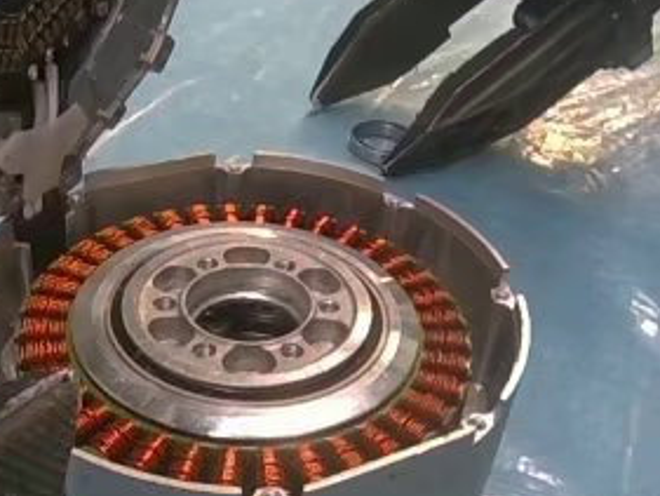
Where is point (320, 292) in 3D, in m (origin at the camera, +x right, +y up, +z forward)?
(-0.002, -0.008, 0.167)

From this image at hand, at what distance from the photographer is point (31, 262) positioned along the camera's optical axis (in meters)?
0.168

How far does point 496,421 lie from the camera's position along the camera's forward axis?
14.0cm

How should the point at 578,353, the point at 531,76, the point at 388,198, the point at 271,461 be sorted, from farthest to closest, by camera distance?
the point at 531,76 → the point at 578,353 → the point at 388,198 → the point at 271,461

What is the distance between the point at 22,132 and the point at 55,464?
0.266 ft

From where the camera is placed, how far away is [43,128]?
6.43 inches

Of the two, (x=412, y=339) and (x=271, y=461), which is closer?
(x=271, y=461)

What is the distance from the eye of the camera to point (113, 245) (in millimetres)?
175

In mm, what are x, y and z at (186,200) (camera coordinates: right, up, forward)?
(-30, 9, 191)

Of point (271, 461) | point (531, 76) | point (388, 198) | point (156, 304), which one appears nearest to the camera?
point (271, 461)

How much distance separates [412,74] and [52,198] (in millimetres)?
193

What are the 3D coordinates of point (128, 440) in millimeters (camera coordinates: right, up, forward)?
(-30, -29, 134)

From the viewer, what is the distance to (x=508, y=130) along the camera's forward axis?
27.8 centimetres

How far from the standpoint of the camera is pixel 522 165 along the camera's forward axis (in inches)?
11.22

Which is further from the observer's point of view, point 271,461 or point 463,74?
point 463,74

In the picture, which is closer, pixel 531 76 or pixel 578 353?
pixel 578 353

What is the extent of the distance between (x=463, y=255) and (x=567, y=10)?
0.125 meters

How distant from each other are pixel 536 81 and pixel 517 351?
139 millimetres

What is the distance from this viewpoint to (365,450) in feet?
0.446

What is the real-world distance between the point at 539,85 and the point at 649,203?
0.047 m

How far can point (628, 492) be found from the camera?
178 mm

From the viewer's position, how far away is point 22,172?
0.160 meters

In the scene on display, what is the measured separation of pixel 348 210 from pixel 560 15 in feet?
0.383
